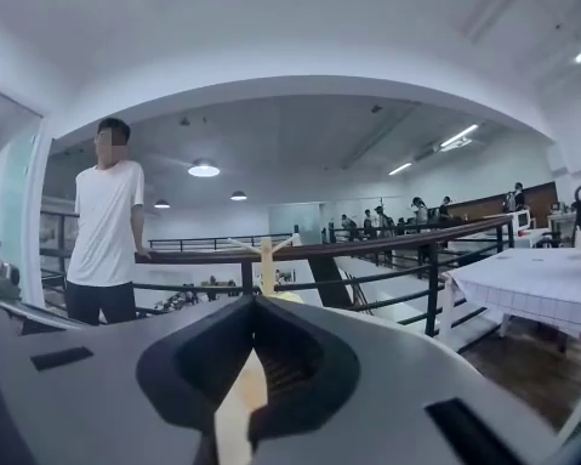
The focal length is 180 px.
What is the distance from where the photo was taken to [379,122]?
11.679 feet

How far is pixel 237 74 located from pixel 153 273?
21.891 feet

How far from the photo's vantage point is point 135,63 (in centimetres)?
79.1

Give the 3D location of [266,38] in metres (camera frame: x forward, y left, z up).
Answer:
(0.919, 0.118, 1.446)

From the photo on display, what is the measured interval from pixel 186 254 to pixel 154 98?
113.8 centimetres

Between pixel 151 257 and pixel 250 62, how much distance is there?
149.8 centimetres

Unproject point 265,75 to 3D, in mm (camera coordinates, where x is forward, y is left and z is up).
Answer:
(945, 133, 1032)

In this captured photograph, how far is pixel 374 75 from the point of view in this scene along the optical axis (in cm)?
103.0

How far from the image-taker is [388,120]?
3.51 metres

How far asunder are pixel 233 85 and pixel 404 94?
1387mm

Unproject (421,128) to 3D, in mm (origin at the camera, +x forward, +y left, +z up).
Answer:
(3655, -3300, 2374)

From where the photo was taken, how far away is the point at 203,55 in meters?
0.87

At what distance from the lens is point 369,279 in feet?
3.71

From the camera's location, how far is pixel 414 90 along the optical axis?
1.14 meters

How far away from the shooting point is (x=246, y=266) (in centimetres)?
103.3

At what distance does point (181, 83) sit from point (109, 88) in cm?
78.4

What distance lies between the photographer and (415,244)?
1101 mm

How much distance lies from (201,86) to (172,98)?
248 mm
